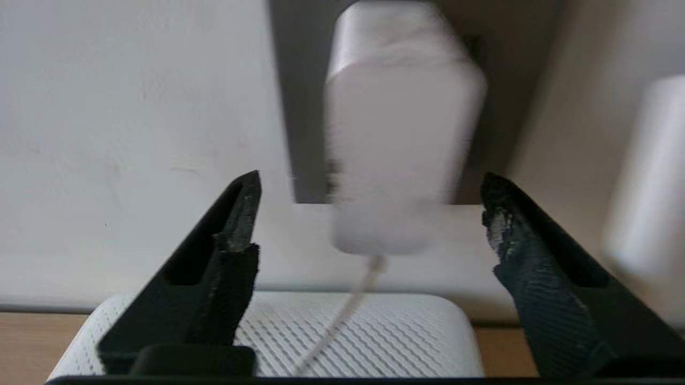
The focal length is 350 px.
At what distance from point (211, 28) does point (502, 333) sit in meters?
0.197

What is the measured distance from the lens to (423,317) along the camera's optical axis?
17.7 cm

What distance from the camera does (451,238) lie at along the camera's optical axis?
0.176 m

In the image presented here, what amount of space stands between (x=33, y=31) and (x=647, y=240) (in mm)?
277

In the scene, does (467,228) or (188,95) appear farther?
(467,228)

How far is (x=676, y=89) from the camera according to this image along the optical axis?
0.127 meters

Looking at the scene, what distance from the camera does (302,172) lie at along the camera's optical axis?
0.461 ft

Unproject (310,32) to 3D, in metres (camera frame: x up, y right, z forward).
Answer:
(0.050, -0.010, 0.105)

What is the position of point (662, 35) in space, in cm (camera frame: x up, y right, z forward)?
(5.4, 10.7, 11.6)

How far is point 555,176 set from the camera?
0.150 m

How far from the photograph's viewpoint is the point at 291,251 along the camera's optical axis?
18.1cm

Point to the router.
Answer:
[342, 337]

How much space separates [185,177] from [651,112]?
0.193m

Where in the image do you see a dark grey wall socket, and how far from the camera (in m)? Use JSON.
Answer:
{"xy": [305, 106], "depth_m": 0.120}

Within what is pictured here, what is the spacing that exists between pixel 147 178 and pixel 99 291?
0.337 feet

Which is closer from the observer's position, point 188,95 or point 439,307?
point 188,95

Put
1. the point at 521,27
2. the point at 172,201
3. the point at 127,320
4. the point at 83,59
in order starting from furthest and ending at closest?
the point at 172,201, the point at 83,59, the point at 521,27, the point at 127,320

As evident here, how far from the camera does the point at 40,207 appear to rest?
0.167m

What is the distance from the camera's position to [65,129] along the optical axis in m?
0.140

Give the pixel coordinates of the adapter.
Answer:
(398,123)
